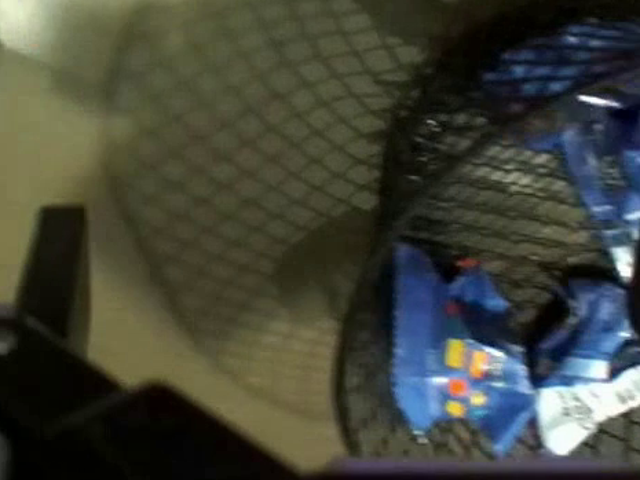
Prompt: I want to know how far pixel (101, 296) is from the camera.
[A] 250 mm [B] 359 mm
Response: [B] 359 mm

Prompt: I want to know how far pixel (343, 54) is from the camera.
[A] 150 mm [B] 324 mm
Response: [B] 324 mm

Prompt: I want to know how far pixel (596, 182) is from the camera.
[A] 350 mm [B] 217 mm
Response: [A] 350 mm

Prompt: I want to know how far pixel (139, 449) is from the camera.
[A] 59 mm [B] 90 mm
Response: [B] 90 mm

Prompt: I want to know how far pixel (604, 65) is from the camera.
[A] 634 mm [B] 1328 mm [C] 144 mm [D] 303 mm
Response: [D] 303 mm

Prompt: I want to know how far pixel (174, 311) is from the camera.
[A] 688 mm [B] 365 mm
Response: [B] 365 mm

Prompt: Work out how far pixel (343, 54) is from pixel (139, 449).
[A] 57 mm [B] 119 mm [C] 248 mm [D] 27 mm
Response: [C] 248 mm

